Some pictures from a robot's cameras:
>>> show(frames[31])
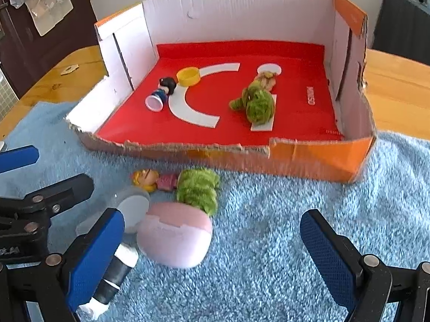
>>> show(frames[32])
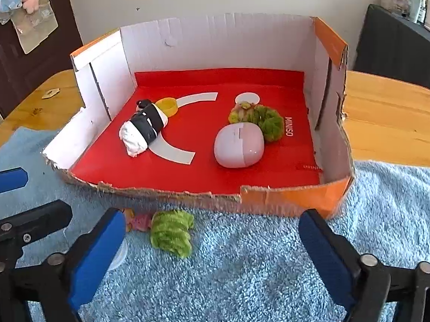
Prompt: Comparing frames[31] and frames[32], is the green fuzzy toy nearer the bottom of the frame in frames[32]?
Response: Yes.

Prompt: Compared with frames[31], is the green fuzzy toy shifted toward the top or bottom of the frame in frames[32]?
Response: Bottom.

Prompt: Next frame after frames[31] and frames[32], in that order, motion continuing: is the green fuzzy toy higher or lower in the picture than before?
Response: Lower.

